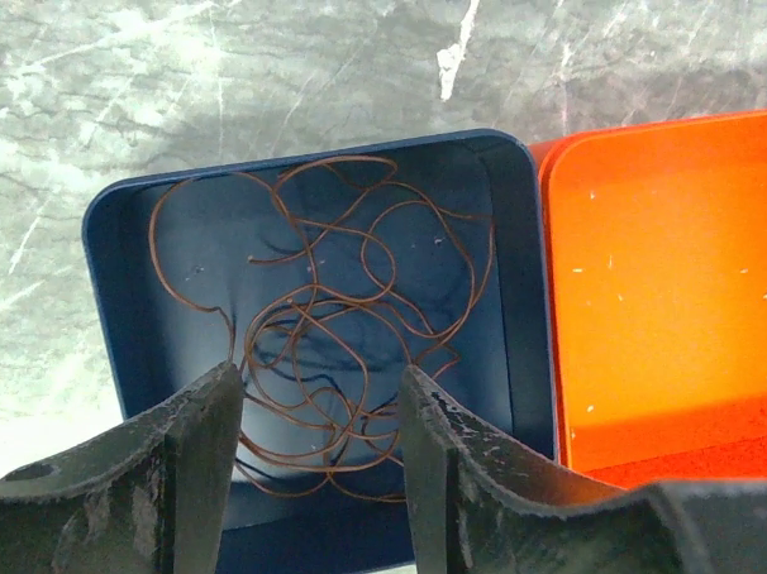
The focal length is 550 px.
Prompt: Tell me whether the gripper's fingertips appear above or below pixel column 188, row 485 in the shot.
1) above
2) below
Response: 1) above

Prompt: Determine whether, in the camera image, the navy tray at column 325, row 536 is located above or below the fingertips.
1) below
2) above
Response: 1) below

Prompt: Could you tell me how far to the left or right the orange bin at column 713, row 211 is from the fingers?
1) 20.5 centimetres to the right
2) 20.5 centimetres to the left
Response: 1) 20.5 centimetres to the right

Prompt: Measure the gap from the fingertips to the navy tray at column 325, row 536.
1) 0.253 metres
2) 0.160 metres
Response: 2) 0.160 metres

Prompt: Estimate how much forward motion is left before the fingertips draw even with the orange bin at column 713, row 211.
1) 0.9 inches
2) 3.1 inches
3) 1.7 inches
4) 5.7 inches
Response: 4) 5.7 inches

